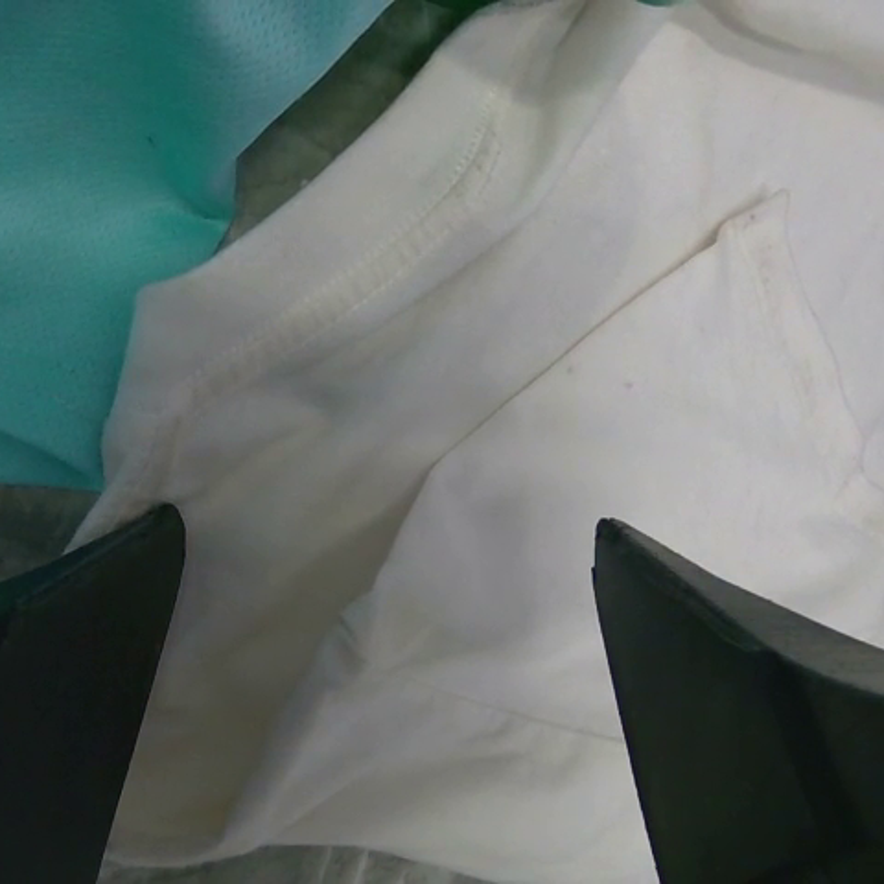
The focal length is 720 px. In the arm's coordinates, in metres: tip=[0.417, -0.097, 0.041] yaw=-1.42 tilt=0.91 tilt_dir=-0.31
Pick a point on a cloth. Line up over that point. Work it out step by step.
Cloth: at (34, 155)
Spot straight below the gripper: (328, 509)
Offset right in the picture ≈ -0.062 m
Offset up in the picture ≈ 0.070 m
Picture right, in the arm's axes = (cos(yaw), sin(yaw)) = (cos(-1.42), sin(-1.42)) = (0.150, -0.989)
Picture up, in the arm's axes = (-sin(yaw), cos(yaw)) = (0.989, 0.150)
Move = offset right * picture right + offset up * picture up = -0.062 * (0.150, -0.989) + 0.070 * (0.989, 0.150) = (0.060, 0.072) m
New position = tip + move = (0.417, -0.097) + (0.060, 0.072) = (0.477, -0.025) m
Distance to move = sqrt(0.060^2 + 0.072^2) = 0.094 m
Already lined up (within 0.02 m)? 0.094 >= 0.02, so no
